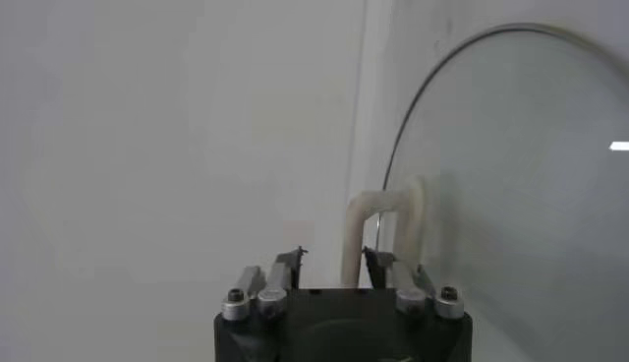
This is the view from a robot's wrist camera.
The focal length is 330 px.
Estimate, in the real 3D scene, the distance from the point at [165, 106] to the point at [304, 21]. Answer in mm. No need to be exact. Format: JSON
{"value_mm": 256}
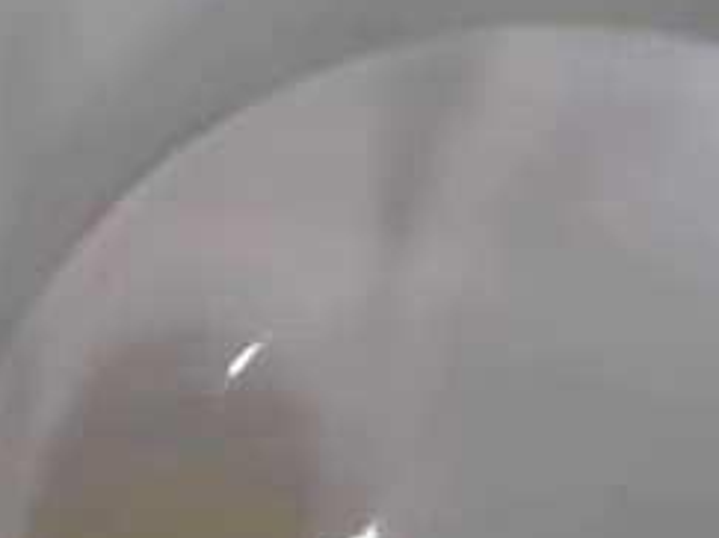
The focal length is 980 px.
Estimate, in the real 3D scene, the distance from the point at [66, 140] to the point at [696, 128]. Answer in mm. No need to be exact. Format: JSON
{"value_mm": 169}
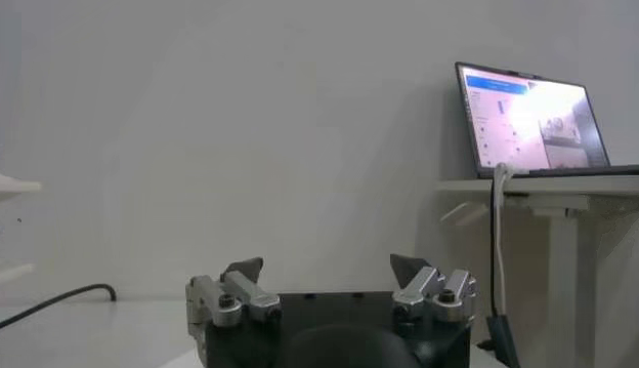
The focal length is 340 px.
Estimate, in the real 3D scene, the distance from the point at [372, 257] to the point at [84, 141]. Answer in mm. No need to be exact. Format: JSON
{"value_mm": 552}
